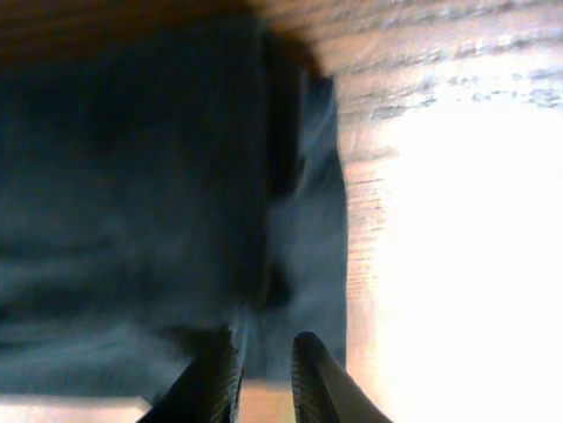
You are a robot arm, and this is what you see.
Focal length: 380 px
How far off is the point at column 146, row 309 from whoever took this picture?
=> Roughly 10.9 cm from the viewpoint.
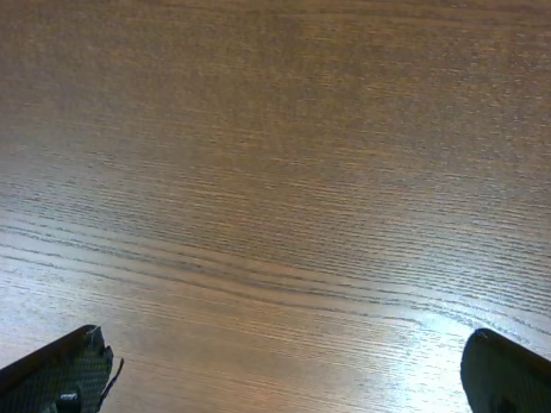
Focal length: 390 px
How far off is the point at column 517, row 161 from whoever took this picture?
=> Roughly 19.5 cm from the viewpoint.
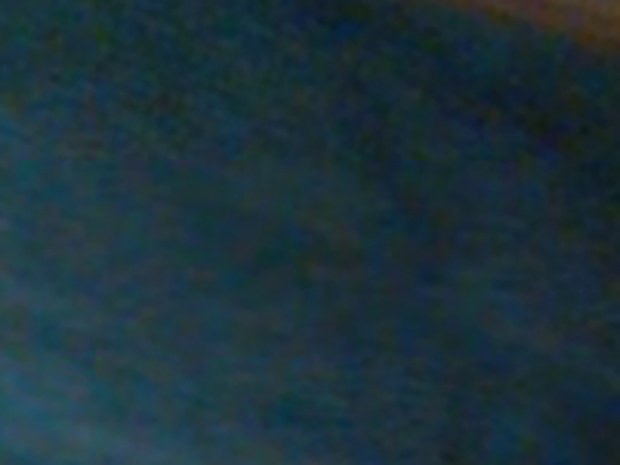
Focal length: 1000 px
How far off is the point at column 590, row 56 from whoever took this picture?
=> Roughly 8.4 cm from the viewpoint.
